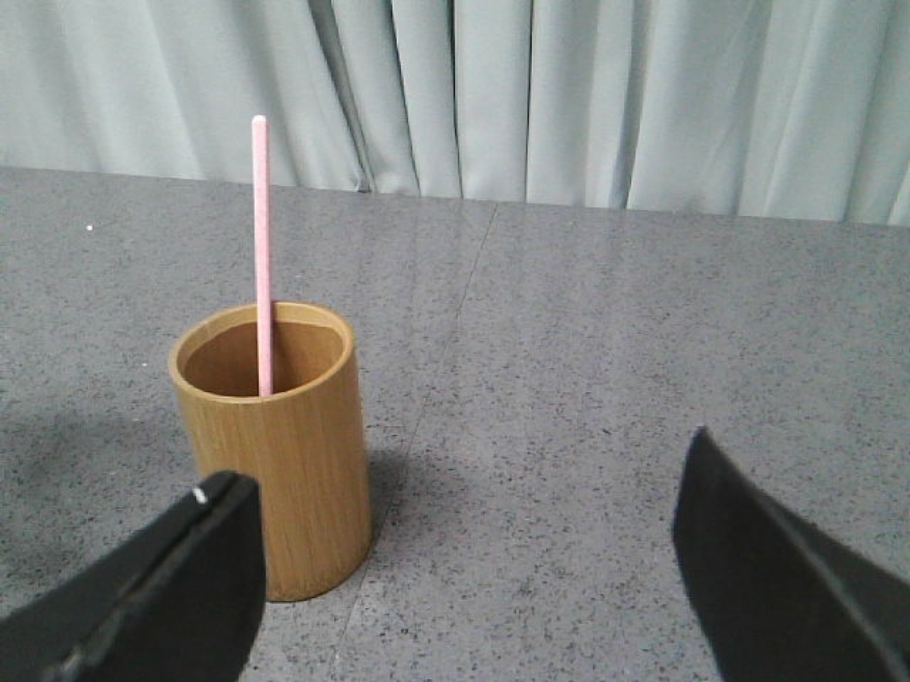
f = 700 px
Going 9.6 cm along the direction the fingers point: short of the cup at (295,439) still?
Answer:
Yes.
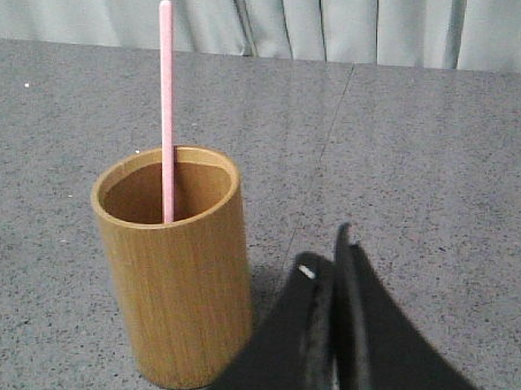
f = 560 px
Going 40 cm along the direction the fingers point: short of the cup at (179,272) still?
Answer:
No.
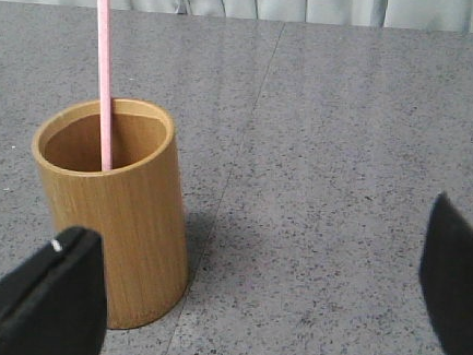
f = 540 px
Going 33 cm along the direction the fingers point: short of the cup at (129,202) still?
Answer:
No.
